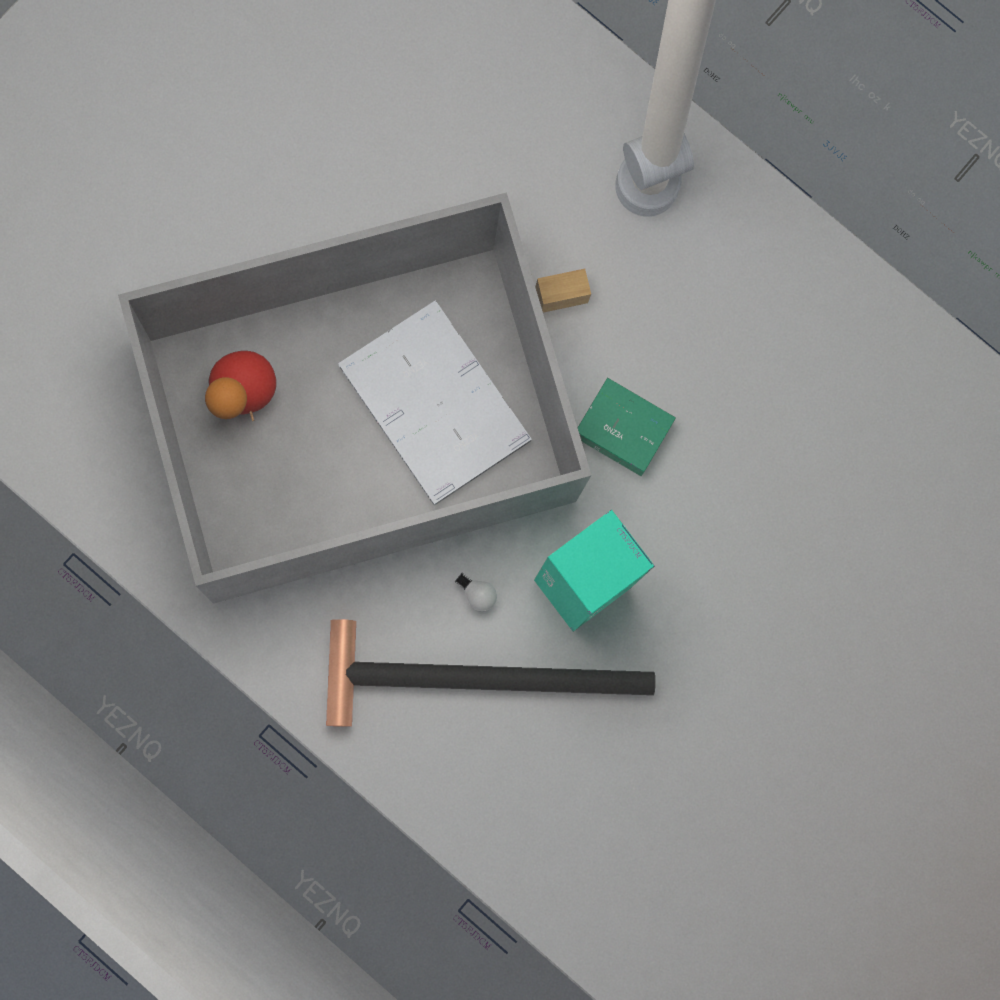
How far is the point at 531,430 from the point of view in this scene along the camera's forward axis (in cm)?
200.8

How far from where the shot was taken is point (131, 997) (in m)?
2.723

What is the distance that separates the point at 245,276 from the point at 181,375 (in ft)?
0.584

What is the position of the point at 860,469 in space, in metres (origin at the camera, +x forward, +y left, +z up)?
(2.023, -0.391, 0.033)

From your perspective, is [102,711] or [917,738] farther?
[102,711]

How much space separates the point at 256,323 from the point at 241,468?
0.160m

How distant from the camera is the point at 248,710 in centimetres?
279.6

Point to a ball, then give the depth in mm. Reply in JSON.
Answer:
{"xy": [225, 398], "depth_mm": 1891}

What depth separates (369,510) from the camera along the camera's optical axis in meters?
1.986

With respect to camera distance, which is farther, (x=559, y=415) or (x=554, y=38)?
(x=554, y=38)

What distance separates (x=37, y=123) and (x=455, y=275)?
0.487m

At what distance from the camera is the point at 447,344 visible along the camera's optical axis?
2006 mm

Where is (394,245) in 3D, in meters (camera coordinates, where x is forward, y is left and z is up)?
(1.914, 0.108, 0.261)

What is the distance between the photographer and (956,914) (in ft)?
6.408

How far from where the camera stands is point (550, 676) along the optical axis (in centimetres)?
194.5

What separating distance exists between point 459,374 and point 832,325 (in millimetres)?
415

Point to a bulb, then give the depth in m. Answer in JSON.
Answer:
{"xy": [478, 593], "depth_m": 1.950}

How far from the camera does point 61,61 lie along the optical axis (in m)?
2.049

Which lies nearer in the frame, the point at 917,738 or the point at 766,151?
the point at 917,738
